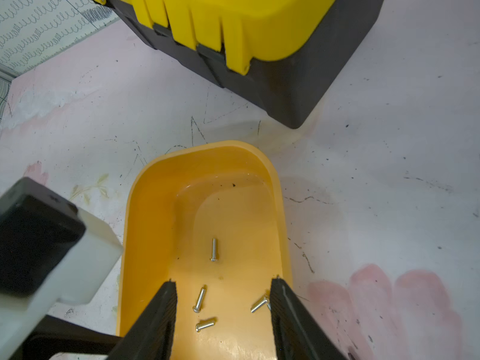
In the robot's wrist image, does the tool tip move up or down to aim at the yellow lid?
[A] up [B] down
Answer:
[A] up
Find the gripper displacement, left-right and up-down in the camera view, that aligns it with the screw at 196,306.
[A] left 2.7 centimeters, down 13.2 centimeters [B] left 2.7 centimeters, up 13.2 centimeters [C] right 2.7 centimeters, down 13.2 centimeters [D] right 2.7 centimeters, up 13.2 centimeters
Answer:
[A] left 2.7 centimeters, down 13.2 centimeters
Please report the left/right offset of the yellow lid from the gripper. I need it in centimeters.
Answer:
Right 1.9 centimeters
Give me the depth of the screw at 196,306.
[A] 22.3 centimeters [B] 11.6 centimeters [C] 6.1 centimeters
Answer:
[A] 22.3 centimeters
